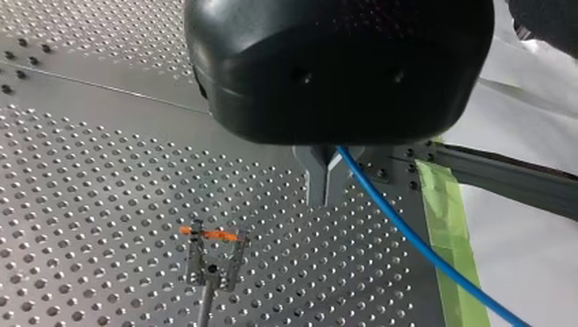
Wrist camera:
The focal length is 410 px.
> Need depth of point (68,132) from the camera.
approximately 45.8 cm
> Could you figure out which of point (10,64) and point (126,292) is farther away?
point (10,64)
> Quick one: depth of point (22,128)?
approximately 44.8 cm
> Which would the camera see as farther away: point (552,49) or point (404,181)?
point (552,49)
